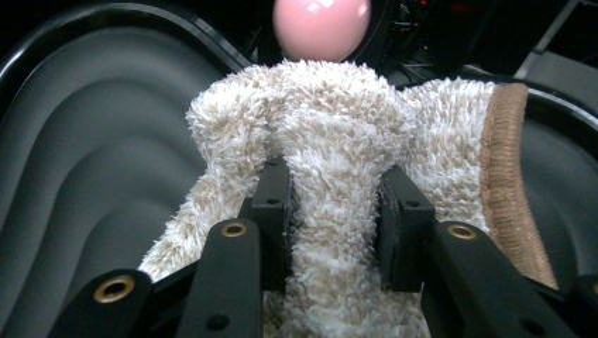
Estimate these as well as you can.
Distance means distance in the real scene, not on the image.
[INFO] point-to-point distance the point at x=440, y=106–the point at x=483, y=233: 45 mm
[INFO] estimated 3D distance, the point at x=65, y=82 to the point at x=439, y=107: 160 mm
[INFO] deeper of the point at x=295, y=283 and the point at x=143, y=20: the point at x=143, y=20
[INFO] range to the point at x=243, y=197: 95 mm
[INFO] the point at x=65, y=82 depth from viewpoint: 141 mm
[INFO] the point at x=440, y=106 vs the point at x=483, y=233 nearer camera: the point at x=483, y=233
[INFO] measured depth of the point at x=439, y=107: 98 mm
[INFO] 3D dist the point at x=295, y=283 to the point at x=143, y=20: 138 mm
